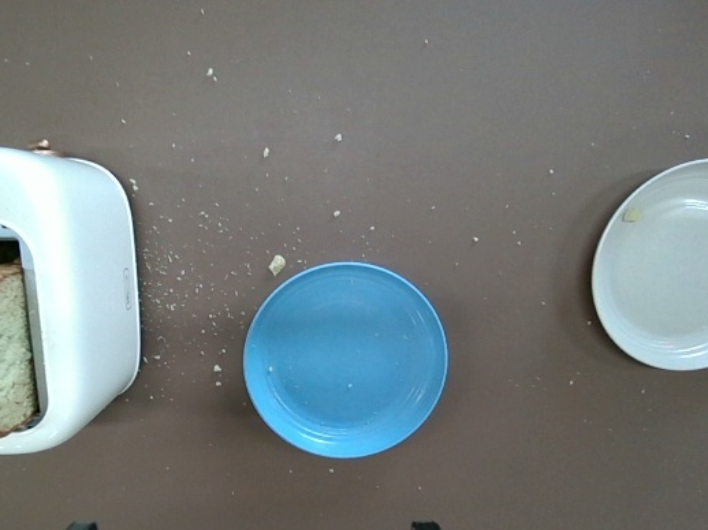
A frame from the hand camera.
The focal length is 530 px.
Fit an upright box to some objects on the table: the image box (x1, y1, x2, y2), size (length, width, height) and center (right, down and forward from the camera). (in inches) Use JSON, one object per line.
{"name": "blue plate", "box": [243, 262, 448, 458], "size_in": [7.6, 7.6, 0.8], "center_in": [-0.4, 3.8, 20.6]}

